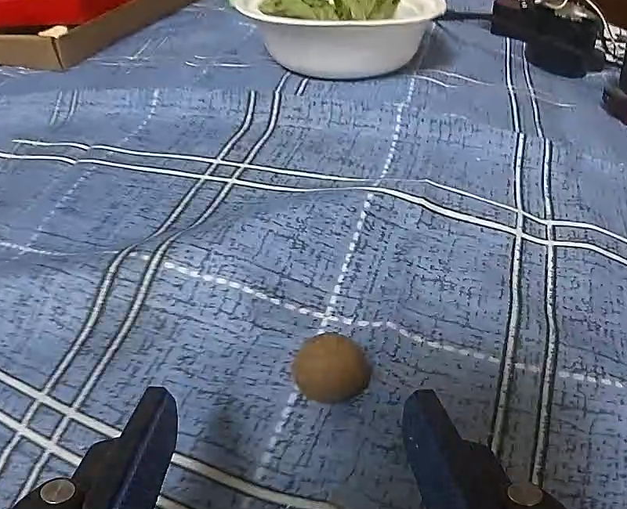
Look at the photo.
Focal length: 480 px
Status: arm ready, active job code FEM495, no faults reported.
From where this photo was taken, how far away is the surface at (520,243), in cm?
20.0

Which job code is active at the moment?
The active job code is FEM495.

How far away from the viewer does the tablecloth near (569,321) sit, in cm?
16.8

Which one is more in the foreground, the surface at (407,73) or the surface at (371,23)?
surface at (371,23)

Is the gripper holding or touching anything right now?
No, nothing.

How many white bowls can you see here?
There is one white bowl, near the top of the picture.

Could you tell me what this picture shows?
Two dark gripper fingers are open near a small round brown object on a blue fabric with white lines, with a white bowl of green leaves, part of a cardboard box and some black items with a cable behind it.

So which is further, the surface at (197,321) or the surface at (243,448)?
surface at (197,321)

